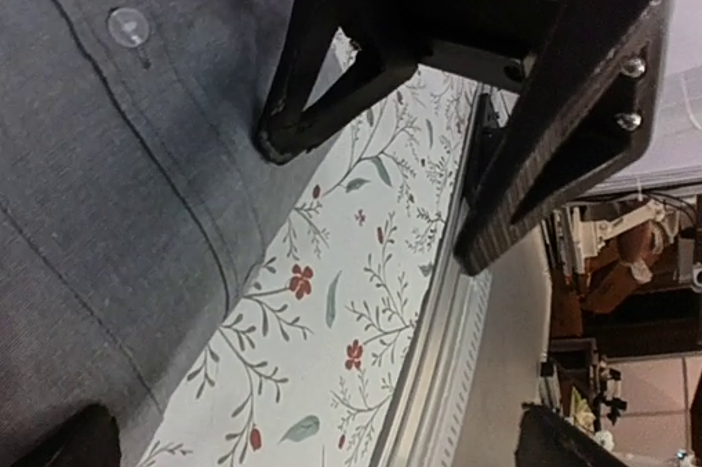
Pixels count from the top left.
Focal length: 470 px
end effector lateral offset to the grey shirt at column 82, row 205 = Left 0.055 metres
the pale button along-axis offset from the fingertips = 0.066 metres
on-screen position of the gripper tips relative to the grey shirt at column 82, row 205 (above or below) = Below
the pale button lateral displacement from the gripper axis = Left 0.053 metres
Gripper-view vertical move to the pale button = Up
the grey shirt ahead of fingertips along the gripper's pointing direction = 0.027 metres
